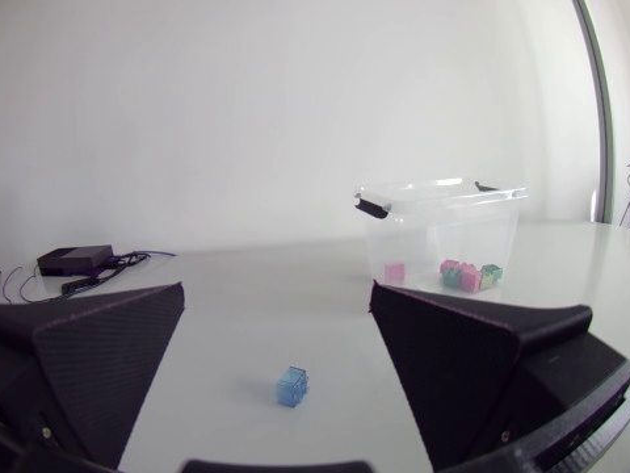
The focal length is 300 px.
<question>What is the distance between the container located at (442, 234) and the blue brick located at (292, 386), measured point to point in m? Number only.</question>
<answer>0.28</answer>
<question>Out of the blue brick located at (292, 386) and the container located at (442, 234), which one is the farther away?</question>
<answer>container</answer>
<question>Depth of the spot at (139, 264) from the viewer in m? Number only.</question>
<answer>0.71</answer>
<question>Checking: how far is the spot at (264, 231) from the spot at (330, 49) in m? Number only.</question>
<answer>0.54</answer>
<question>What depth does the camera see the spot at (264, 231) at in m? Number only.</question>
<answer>0.81</answer>
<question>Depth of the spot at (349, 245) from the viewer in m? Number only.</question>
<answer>0.78</answer>
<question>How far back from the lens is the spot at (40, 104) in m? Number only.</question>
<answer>0.60</answer>
